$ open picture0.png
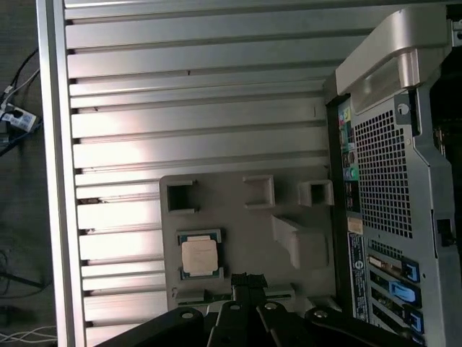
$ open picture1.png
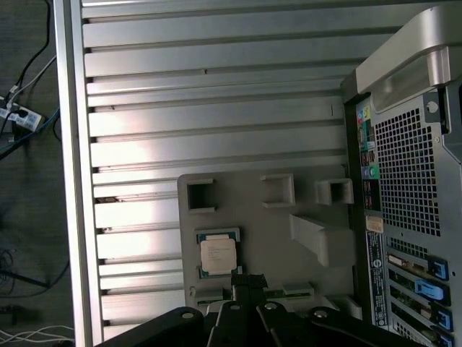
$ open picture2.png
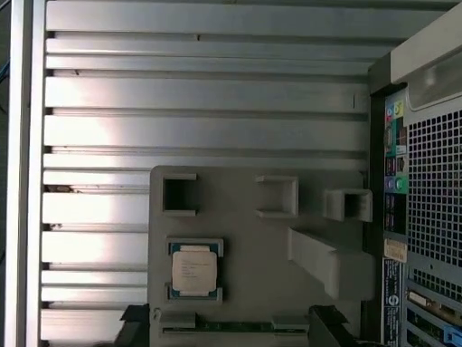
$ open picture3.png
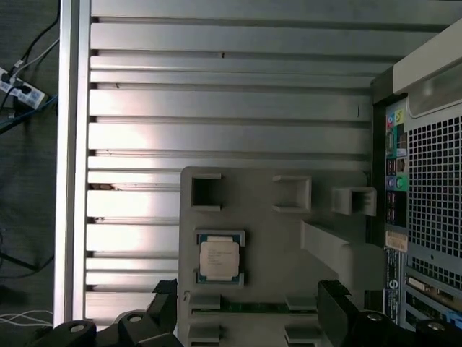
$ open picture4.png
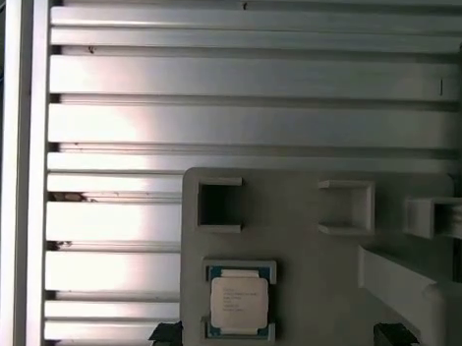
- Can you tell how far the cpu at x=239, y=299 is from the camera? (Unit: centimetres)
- From the lens, the cpu at x=239, y=299 is about 29 cm away.
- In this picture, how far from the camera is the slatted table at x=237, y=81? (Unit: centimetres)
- The slatted table at x=237, y=81 appears at a camera distance of 32 cm.
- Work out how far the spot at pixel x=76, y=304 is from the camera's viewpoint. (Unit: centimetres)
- The z-distance from the camera to the spot at pixel x=76, y=304 is 32 cm.
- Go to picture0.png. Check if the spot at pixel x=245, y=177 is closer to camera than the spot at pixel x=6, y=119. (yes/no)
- yes
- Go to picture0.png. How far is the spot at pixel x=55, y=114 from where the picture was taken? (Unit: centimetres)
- Seen from the camera, the spot at pixel x=55, y=114 lies at a depth of 37 cm.
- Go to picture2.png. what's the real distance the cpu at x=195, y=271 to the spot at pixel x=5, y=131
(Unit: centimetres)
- The estimated distance from the spot at pixel x=5, y=131 to the cpu at x=195, y=271 is 109 cm.
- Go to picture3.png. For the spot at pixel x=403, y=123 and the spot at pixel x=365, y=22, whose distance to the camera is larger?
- Seen from the camera, of the spot at pixel x=403, y=123 and the spot at pixel x=365, y=22 the further one is the spot at pixel x=365, y=22.
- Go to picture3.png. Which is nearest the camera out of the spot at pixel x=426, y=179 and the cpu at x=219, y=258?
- Depth-wise, of the spot at pixel x=426, y=179 and the cpu at x=219, y=258, the nearer is the spot at pixel x=426, y=179.
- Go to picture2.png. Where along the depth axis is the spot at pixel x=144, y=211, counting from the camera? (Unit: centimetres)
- The distance from the camera to the spot at pixel x=144, y=211 is 36 cm.
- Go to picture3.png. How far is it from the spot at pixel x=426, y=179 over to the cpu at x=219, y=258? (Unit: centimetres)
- The direct distance between the spot at pixel x=426, y=179 and the cpu at x=219, y=258 works out to 22 cm.
